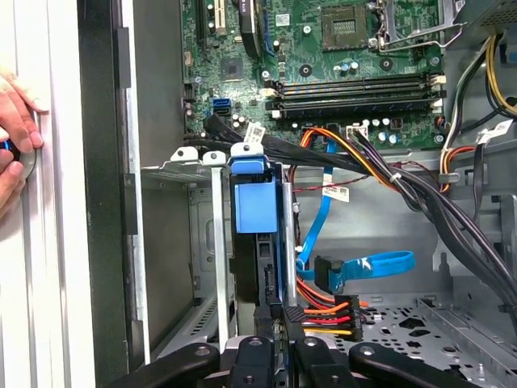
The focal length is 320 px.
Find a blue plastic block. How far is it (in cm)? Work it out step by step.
Position in the image: (255, 198)
Opposite edges: (255, 183), (257, 232)
Size in pixels = √((257 - 255)² + (232 - 183)²) = 49 px
Physical size ≈ 2.6 cm
Depth = focal length × physical size / size in pixels = 320 × 2.6 / 49 = 17.0 cm
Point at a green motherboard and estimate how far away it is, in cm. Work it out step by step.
Position in the image: (315, 40)
Opposite edges: (184, 74), (414, 74)
Size in pixels = 414 - 184 = 230 px
Physical size ≈ 21.8 cm
Depth = focal length × physical size / size in pixels = 320 × 21.8 / 230 = 30.3 cm
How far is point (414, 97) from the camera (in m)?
0.29
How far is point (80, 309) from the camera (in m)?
0.35
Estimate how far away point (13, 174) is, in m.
0.33
